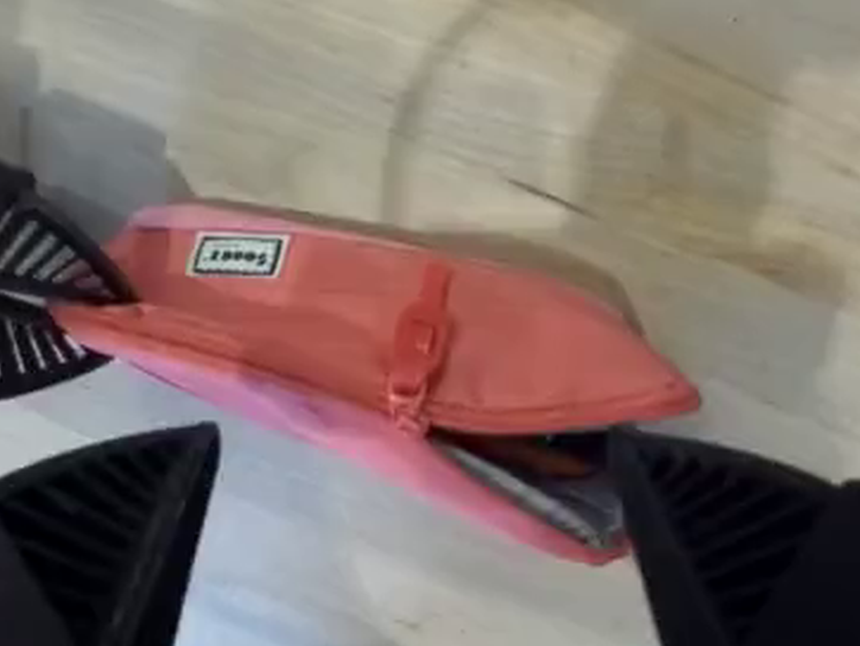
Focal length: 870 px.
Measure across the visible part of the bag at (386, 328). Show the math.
True size ≈ 8.2 cm
Opposite edges: (333, 449), (422, 249)
Size in the image = √((422 − 333)² + (449 − 249)²) = 219 px
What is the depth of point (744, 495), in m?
0.151
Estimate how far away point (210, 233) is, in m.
0.334
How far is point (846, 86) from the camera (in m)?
0.310
